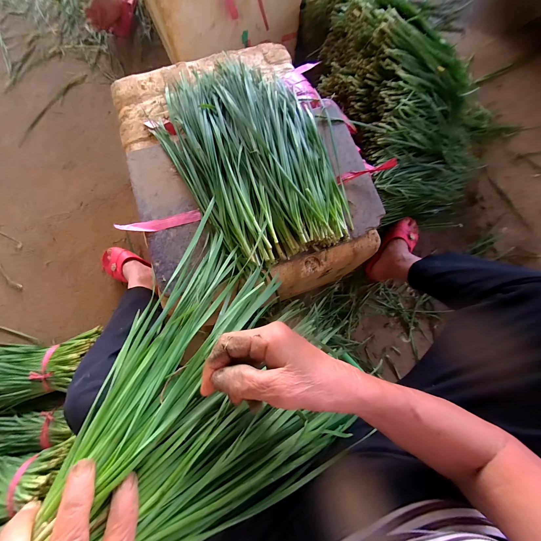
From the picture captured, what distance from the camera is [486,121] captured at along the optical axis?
836 mm

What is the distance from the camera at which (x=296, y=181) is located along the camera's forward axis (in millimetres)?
370

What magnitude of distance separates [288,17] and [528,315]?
1.010 meters

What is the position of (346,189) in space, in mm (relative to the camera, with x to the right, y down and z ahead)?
(144, -154, 438)

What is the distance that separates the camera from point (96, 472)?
178mm

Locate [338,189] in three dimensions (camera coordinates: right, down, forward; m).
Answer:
(0.128, -0.152, 0.429)

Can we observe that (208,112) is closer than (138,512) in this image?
No

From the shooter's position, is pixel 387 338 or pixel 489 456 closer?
pixel 489 456

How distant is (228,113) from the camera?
426 millimetres

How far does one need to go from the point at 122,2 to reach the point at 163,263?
1191mm

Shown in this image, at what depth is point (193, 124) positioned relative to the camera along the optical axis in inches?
16.93

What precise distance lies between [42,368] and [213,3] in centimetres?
104.8

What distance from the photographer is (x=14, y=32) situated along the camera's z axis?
0.909 meters

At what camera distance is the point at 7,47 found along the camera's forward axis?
895 mm

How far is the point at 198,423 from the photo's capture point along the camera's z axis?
0.225m

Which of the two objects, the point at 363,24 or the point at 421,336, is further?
the point at 421,336

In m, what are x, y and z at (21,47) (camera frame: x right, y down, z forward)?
(-0.977, -0.874, 0.902)

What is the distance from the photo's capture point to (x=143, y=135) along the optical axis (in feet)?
1.576

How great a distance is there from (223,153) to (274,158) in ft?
0.299

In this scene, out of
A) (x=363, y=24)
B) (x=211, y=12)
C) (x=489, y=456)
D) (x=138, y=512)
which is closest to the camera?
(x=138, y=512)

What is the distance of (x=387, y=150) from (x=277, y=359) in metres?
0.619

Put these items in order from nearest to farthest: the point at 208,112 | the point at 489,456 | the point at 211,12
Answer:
the point at 489,456, the point at 208,112, the point at 211,12

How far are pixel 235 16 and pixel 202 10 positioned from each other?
9.3 cm
